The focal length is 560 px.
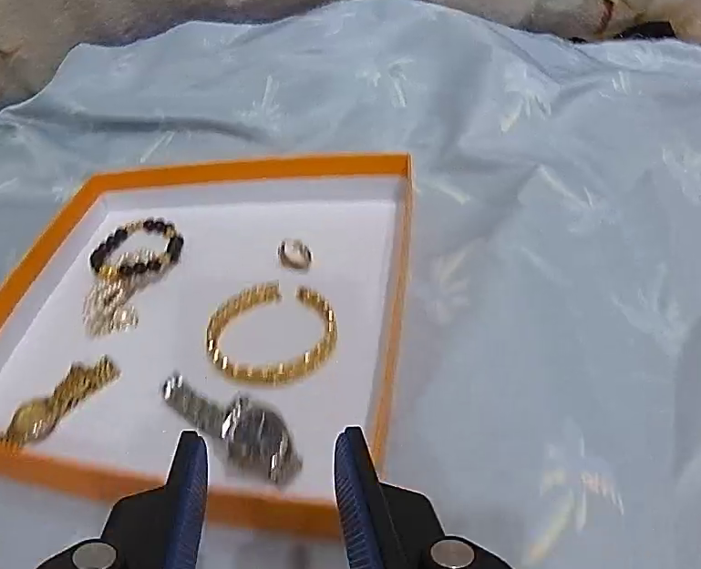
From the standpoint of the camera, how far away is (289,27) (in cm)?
40.2

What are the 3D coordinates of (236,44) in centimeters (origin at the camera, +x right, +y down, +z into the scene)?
(-8.4, -18.8, 40.6)

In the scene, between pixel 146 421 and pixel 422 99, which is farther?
pixel 422 99

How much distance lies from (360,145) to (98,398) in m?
0.220

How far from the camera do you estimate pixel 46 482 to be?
194 mm

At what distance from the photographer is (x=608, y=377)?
217 millimetres

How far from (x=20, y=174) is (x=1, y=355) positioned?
22.4 cm

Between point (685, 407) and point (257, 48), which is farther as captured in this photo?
point (257, 48)

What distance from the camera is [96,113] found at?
41.3cm

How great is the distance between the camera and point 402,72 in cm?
37.0

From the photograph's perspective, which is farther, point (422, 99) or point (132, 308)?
point (422, 99)

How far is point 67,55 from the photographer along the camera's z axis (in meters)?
0.439

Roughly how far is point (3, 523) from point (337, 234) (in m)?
0.220

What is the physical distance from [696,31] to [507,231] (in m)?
0.311

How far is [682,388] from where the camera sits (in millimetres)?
205

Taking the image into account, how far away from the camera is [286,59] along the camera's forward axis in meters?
0.390

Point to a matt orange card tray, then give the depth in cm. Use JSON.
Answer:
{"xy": [47, 282], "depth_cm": 29.4}

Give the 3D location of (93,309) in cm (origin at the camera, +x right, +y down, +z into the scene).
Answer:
(-13.8, 1.3, 28.2)
